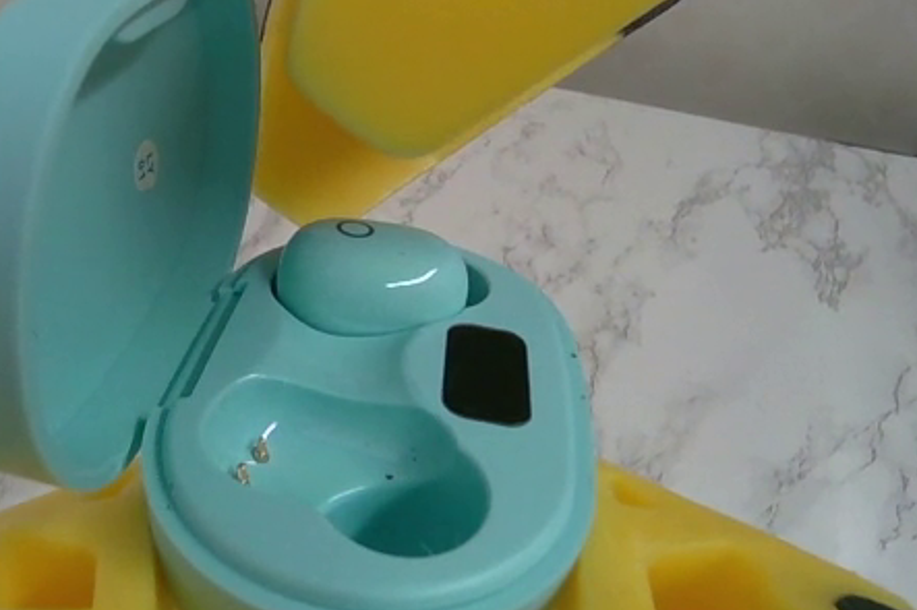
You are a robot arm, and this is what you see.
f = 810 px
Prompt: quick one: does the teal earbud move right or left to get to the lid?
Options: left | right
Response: left

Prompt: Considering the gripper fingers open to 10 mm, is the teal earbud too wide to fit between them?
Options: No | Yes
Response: Yes

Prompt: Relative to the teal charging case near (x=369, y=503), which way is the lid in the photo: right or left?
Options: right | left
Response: left

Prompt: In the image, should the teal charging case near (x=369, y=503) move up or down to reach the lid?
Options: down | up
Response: up

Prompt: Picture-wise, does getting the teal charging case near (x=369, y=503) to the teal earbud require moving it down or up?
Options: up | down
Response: up

